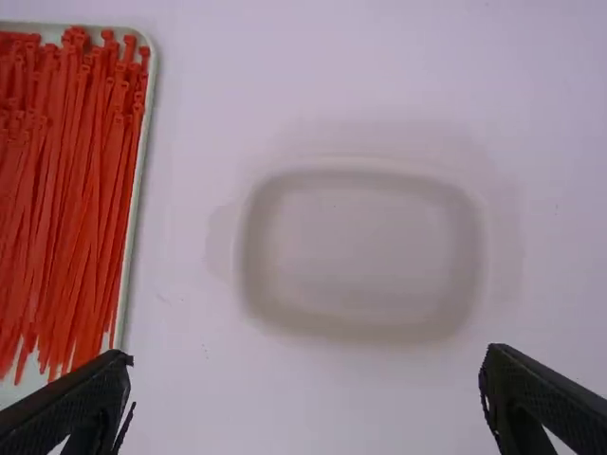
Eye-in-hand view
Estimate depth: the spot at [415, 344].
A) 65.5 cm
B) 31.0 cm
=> B)
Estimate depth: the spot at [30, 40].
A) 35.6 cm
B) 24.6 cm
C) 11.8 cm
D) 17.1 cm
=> A)
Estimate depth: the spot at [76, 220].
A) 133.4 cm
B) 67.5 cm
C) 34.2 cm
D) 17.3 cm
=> C)
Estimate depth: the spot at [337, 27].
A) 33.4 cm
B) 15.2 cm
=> A)
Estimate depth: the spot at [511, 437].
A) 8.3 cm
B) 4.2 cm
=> A)
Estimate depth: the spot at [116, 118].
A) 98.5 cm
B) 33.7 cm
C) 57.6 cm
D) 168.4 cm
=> B)
